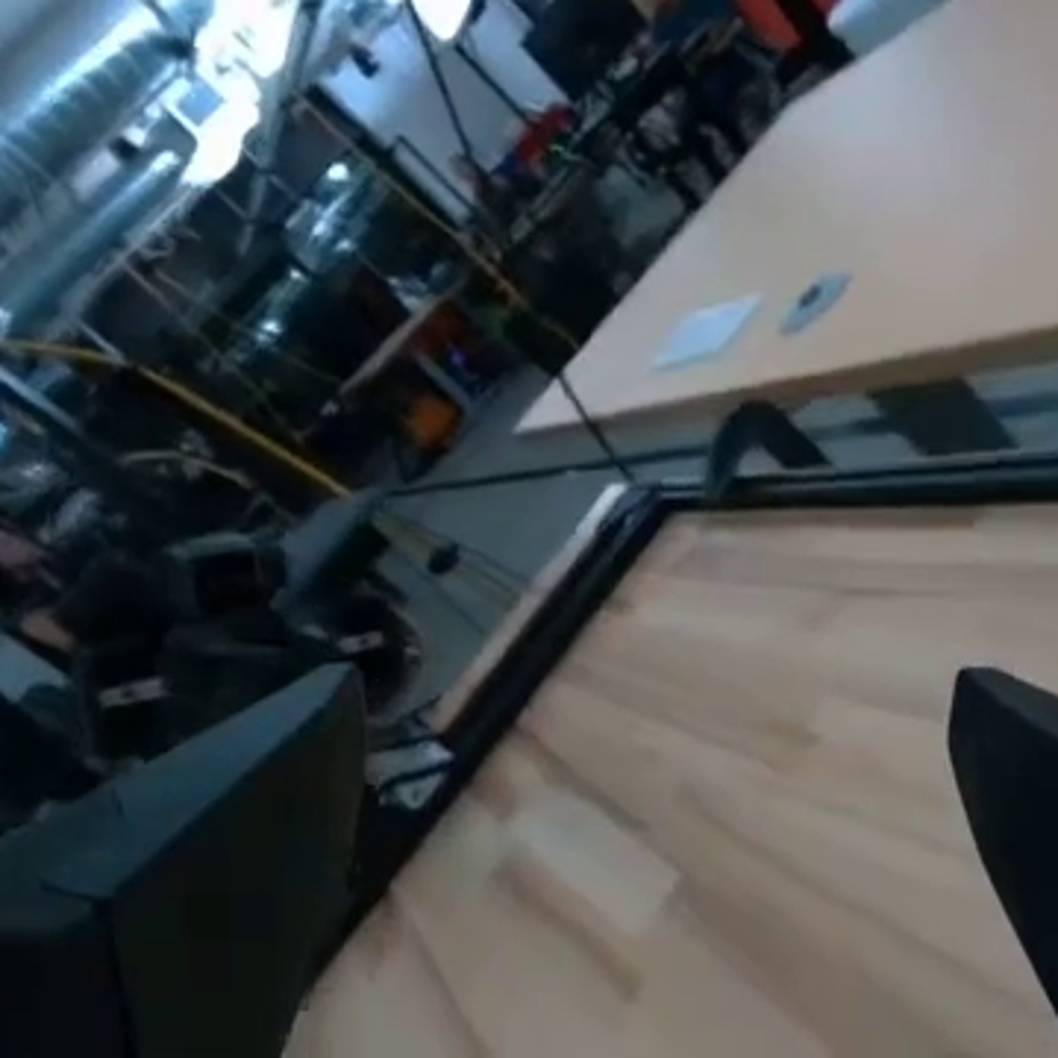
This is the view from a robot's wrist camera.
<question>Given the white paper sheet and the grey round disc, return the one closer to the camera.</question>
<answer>grey round disc</answer>
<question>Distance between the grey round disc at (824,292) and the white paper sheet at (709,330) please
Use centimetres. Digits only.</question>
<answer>20.2</answer>
